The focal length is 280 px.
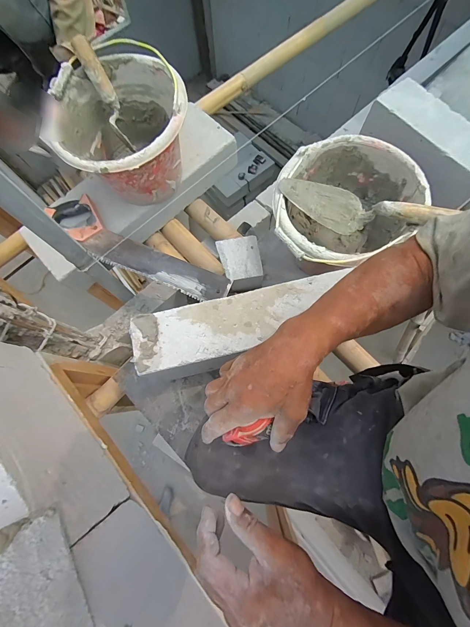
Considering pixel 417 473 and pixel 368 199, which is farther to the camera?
pixel 368 199

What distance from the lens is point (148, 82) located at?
2.112 ft

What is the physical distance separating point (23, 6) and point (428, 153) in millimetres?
949

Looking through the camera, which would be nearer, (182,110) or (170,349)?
(170,349)

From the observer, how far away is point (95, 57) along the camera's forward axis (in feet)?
1.934

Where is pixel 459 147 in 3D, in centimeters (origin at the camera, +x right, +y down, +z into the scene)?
(44.0, -32.6, 55.5)

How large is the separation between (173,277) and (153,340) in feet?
0.714

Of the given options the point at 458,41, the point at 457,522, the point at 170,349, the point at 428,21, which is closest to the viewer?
the point at 457,522

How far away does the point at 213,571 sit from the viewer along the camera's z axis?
239 mm

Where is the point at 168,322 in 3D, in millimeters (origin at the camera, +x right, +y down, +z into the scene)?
(-112, 16, 479)

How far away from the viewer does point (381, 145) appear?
581 millimetres

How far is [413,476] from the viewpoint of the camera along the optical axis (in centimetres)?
26.5

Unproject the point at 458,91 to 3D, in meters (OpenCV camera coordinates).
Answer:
(0.687, -0.680, 0.868)

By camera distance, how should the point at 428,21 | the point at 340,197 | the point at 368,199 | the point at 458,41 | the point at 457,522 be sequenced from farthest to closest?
the point at 428,21
the point at 458,41
the point at 368,199
the point at 340,197
the point at 457,522

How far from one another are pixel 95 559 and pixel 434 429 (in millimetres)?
367

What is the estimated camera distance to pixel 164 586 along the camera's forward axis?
37.2cm

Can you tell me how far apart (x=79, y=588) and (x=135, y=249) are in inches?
23.15

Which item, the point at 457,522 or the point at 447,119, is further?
the point at 447,119

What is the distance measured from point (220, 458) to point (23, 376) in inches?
13.16

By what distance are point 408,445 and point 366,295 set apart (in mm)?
155

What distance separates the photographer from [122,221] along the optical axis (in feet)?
2.386

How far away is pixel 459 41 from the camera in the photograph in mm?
1074

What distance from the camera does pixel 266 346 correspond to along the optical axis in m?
0.297
